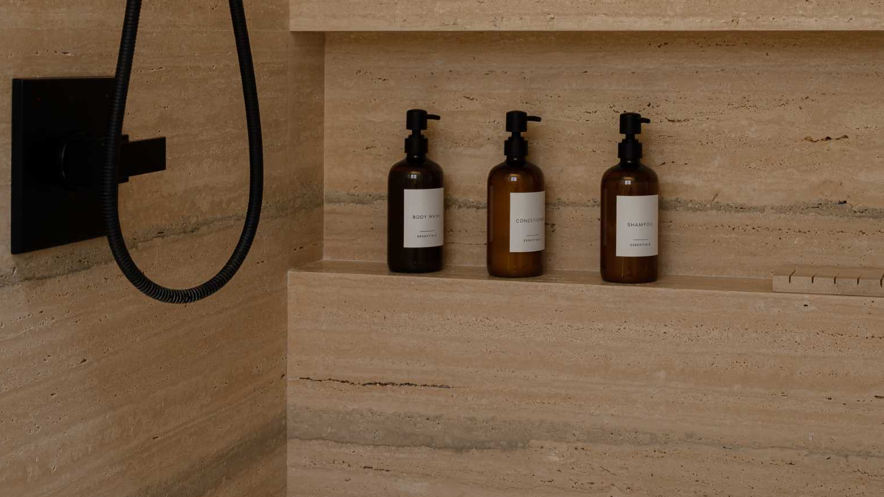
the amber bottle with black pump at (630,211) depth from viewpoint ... 254.9 centimeters
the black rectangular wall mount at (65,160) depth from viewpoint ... 201.2 centimeters
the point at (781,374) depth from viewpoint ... 243.8 centimeters
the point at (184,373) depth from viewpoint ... 229.5 centimeters
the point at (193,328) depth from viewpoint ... 232.7 centimeters
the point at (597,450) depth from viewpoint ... 249.6 centimeters
